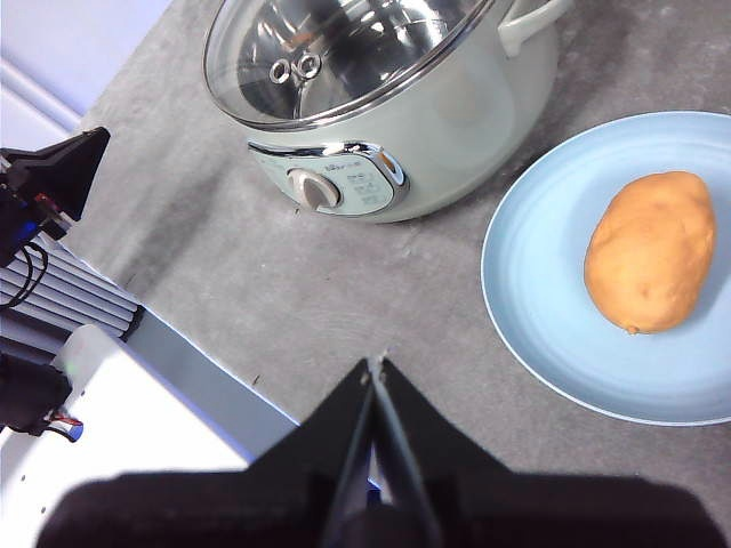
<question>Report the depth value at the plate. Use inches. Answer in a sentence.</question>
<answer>The depth of the plate is 13.2 in.</answer>
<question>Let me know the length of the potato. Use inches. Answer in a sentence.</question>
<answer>In real life, the potato is about 3.6 in long.</answer>
